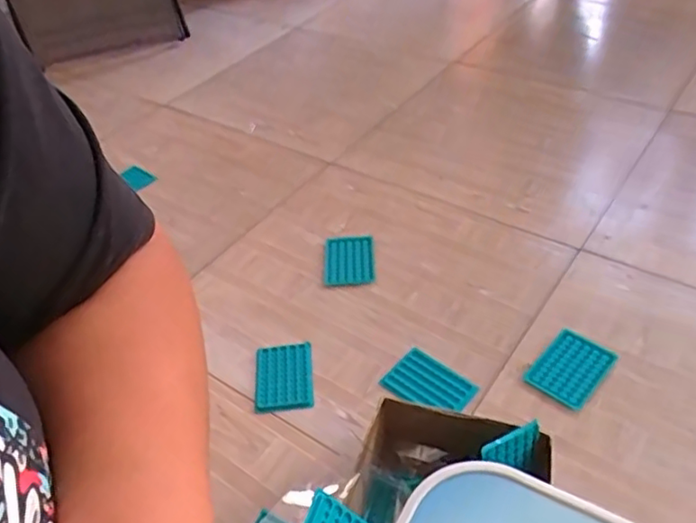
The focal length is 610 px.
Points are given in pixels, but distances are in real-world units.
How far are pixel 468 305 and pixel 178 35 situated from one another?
141.0 cm

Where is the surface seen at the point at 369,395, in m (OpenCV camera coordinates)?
(0.034, 0.212, 0.966)

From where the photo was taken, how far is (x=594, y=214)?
53.38 inches

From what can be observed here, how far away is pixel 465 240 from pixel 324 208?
302mm

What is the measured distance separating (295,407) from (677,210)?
35.90 inches

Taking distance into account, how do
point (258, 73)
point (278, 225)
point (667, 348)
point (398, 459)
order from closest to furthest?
point (398, 459)
point (667, 348)
point (278, 225)
point (258, 73)

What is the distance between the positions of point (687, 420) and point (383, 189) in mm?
744

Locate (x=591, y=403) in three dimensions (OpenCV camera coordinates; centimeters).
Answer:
(37.7, 22.0, 94.6)

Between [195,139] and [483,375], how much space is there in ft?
3.198

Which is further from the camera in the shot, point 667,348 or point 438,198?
point 438,198

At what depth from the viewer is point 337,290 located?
115.2 cm

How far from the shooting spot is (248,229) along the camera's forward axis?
1327 mm

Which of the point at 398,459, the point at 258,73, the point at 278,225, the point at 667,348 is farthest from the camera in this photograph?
the point at 258,73

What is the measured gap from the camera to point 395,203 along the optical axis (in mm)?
1336

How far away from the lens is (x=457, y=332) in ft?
3.451

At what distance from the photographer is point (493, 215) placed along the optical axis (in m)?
1.309

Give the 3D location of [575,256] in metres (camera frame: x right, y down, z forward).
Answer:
(0.456, -0.010, 1.220)

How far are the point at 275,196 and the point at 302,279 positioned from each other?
250 mm

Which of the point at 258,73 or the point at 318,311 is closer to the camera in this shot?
the point at 318,311

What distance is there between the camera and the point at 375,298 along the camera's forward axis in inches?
44.23

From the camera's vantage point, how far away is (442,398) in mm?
976

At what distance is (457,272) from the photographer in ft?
3.838

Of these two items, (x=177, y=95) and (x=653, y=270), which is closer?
(x=653, y=270)
